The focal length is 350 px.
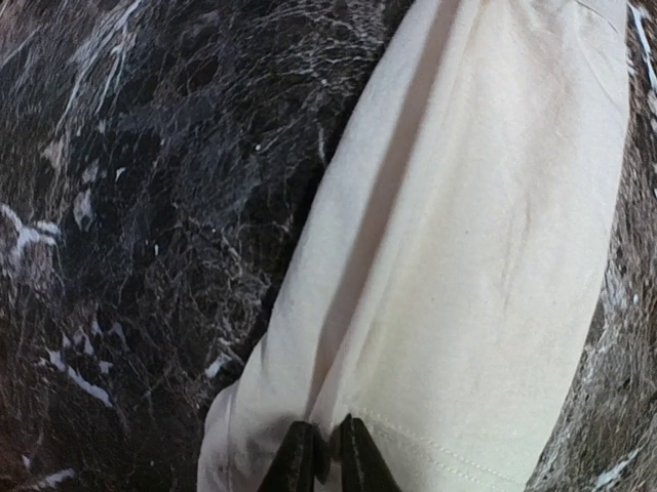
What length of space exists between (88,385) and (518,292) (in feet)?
0.54

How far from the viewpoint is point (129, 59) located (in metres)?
0.12

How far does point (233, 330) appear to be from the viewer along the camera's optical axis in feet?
0.37

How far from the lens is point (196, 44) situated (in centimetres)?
12.0

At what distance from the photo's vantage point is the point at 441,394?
98mm

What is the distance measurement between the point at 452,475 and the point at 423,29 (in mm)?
155

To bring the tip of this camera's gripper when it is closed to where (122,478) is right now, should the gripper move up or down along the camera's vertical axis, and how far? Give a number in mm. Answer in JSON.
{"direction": "down", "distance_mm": 45}

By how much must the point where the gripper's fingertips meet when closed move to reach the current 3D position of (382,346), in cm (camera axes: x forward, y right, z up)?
(0.7, 1.6, 2.5)

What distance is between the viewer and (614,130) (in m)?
0.10

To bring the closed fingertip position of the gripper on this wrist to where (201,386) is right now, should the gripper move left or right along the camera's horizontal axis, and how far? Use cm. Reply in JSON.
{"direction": "left", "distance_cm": 4.4}

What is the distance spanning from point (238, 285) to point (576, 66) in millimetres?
150

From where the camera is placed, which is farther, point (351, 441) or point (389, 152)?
point (389, 152)

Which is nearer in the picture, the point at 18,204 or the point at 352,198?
the point at 352,198

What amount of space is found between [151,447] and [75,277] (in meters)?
0.07

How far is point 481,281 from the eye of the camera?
0.10 m

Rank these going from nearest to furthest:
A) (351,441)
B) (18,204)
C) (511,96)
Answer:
(351,441) → (511,96) → (18,204)

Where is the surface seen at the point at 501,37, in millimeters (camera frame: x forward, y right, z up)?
(101, 66, 77)

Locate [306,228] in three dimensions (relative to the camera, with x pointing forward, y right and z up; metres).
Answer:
(0.107, -0.004, 0.006)

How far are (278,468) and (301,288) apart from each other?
0.171ft

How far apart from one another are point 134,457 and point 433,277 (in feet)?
0.44

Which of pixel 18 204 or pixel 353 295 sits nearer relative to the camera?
pixel 353 295

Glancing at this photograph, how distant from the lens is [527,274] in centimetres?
9.8

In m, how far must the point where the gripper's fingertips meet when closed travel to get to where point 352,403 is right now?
0.01

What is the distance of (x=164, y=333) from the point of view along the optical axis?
0.11 meters

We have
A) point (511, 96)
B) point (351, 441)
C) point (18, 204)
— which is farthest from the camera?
point (18, 204)

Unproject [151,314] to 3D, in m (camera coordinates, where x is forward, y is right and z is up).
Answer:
(0.115, -0.060, -0.024)

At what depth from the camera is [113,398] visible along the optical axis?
0.376ft
